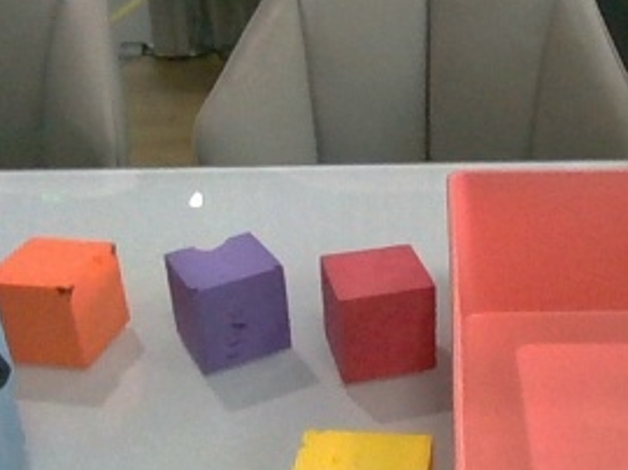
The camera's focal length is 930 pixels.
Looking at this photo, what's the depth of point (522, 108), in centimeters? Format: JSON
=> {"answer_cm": 105.8}
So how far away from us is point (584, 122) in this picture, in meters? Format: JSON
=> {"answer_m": 0.996}
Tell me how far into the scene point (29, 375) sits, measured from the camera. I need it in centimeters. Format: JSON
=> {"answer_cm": 60.5}
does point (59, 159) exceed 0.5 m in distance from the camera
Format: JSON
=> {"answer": true}
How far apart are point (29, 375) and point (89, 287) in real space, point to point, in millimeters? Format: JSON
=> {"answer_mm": 70}
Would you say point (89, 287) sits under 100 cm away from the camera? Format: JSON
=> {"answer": true}
